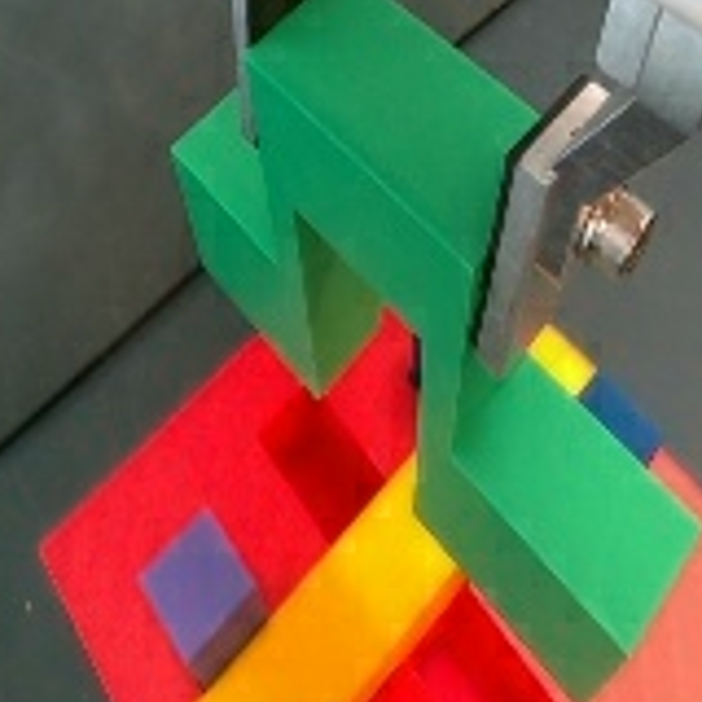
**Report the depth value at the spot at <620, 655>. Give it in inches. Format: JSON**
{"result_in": 6.0}

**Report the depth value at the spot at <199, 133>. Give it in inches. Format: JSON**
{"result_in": 8.6}

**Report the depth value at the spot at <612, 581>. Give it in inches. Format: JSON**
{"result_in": 6.2}

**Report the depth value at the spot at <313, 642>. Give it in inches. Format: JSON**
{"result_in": 10.0}

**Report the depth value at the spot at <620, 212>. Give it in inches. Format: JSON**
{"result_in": 4.1}

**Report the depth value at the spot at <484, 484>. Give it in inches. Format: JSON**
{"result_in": 6.6}

